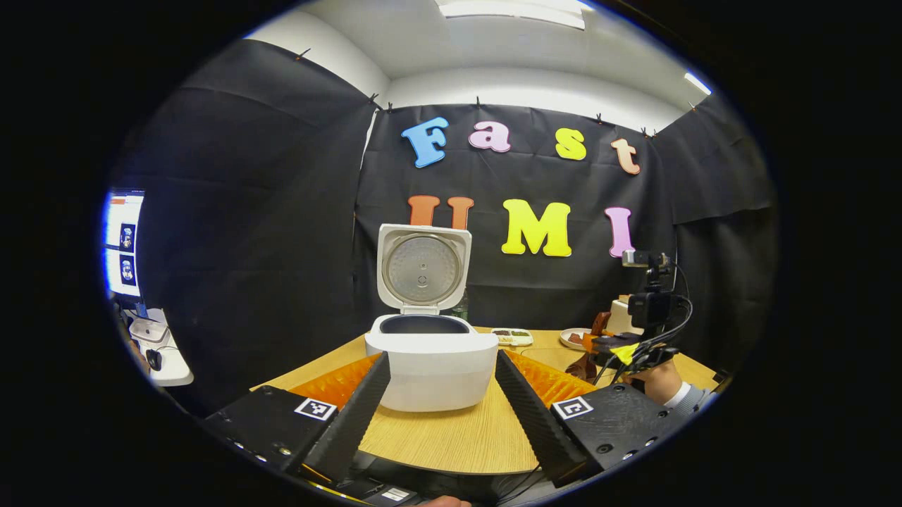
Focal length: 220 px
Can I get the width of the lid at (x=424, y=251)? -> 220 millimetres
